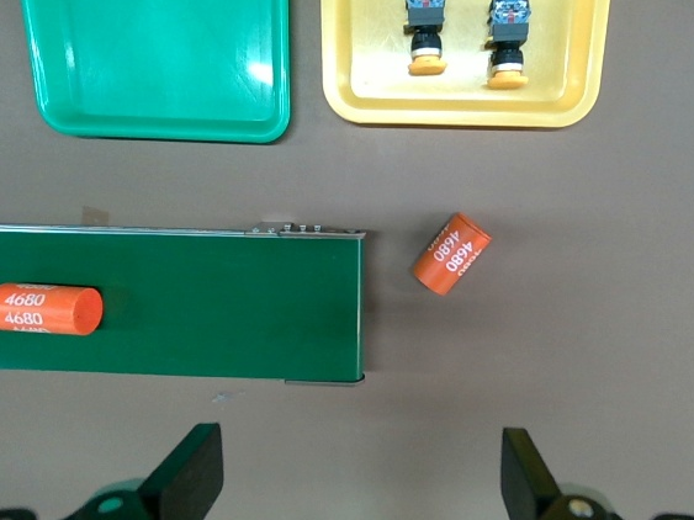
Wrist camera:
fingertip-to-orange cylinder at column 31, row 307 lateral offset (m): left 0.333
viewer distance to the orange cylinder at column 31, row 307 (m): 0.447
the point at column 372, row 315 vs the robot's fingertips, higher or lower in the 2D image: higher
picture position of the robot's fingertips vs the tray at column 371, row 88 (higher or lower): lower
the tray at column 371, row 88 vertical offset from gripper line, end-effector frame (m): up 0.202
